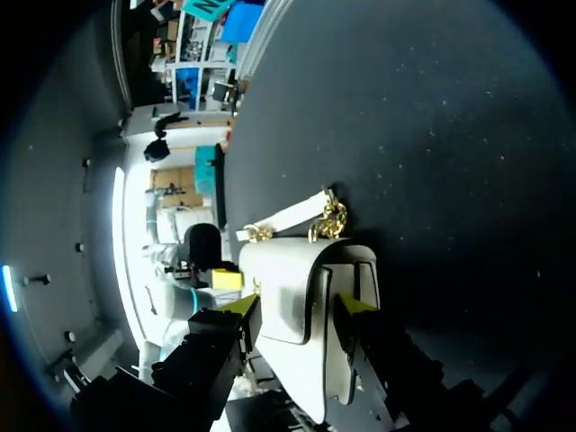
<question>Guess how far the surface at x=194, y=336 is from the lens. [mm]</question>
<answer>approx. 62 millimeters</answer>
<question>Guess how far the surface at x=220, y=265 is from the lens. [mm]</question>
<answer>approx. 328 millimeters</answer>
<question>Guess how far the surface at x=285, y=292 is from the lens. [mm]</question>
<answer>approx. 118 millimeters</answer>
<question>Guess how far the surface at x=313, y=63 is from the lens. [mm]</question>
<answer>approx. 140 millimeters</answer>
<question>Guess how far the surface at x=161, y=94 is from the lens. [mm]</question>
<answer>approx. 2276 millimeters</answer>
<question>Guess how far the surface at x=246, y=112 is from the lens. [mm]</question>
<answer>approx. 387 millimeters</answer>
